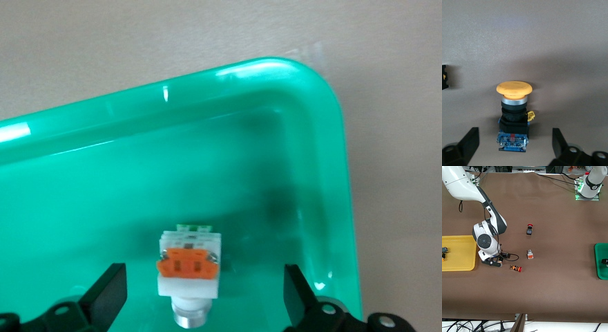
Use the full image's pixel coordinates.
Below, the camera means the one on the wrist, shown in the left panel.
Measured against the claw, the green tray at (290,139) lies right.
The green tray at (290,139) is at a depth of 16cm.
